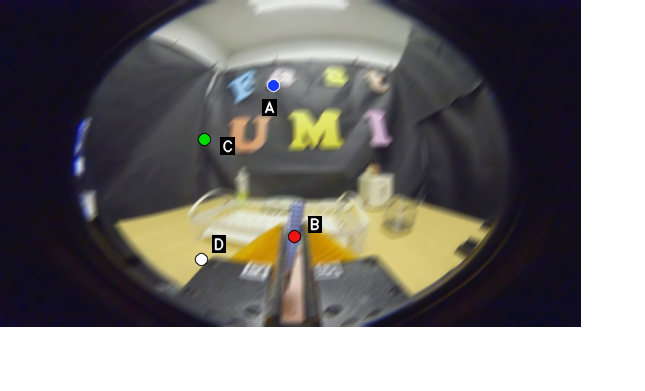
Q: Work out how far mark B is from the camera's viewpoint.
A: The camera is 12.7cm from mark B.
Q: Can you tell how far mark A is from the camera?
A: Maybe 103.5cm.
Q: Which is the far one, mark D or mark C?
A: Mark C is the more distant one.
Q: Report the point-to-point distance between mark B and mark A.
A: Around 126.7cm.
